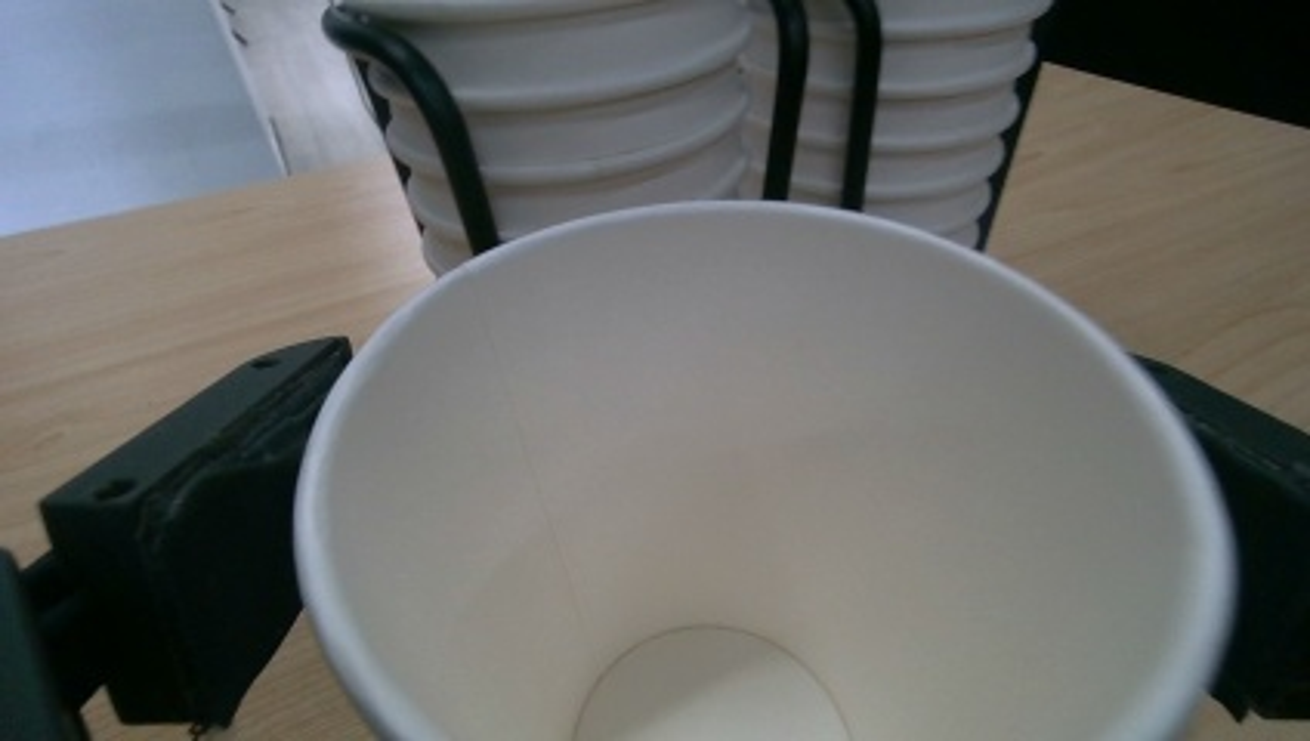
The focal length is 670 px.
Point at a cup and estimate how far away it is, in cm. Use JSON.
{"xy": [743, 510], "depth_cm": 11.4}
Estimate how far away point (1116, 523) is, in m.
0.065
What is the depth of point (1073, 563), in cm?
7.0
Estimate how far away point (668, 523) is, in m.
0.117
